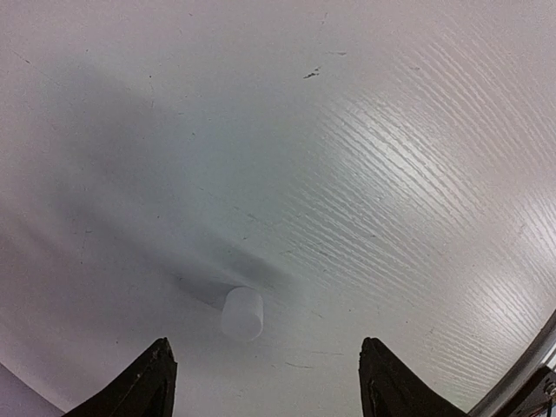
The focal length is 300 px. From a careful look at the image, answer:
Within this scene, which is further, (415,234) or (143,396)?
(415,234)

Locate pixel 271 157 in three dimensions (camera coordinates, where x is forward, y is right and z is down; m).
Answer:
(0.133, 0.001, -0.021)

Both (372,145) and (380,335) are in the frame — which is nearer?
(372,145)

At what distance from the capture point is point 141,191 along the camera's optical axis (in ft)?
0.446

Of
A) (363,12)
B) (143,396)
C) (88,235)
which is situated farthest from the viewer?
(88,235)

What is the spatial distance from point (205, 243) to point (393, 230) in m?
0.095

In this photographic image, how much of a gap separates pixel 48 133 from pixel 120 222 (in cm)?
6.7

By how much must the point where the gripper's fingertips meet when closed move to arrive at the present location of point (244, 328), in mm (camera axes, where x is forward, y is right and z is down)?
(38, -12, 6)

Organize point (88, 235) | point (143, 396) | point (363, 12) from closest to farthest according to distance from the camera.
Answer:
point (143, 396) → point (363, 12) → point (88, 235)

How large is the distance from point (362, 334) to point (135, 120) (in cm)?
16.7

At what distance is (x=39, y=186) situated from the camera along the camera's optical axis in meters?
0.135

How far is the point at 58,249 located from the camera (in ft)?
0.468

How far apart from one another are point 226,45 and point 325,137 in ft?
0.206

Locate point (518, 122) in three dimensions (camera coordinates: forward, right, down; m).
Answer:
(0.129, 0.148, -0.049)

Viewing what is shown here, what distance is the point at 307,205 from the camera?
0.453 feet

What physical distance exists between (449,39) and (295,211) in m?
0.124

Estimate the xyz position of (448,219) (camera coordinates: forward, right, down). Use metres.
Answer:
(0.141, 0.097, 0.008)

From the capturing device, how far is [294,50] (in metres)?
0.123

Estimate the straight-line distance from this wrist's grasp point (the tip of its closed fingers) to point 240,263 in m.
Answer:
0.058

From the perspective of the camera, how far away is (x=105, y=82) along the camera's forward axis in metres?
0.124

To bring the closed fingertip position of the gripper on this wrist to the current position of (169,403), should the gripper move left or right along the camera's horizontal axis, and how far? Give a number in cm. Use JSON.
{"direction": "left", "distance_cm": 3.4}

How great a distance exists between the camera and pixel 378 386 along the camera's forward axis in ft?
0.246

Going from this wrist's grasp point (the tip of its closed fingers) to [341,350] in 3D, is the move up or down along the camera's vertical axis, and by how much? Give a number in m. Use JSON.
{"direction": "down", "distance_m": 0.034}

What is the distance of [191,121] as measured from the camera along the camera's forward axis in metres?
0.129

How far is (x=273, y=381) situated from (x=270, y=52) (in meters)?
0.184

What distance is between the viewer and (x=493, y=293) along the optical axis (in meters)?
0.152

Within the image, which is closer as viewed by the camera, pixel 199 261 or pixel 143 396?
pixel 143 396
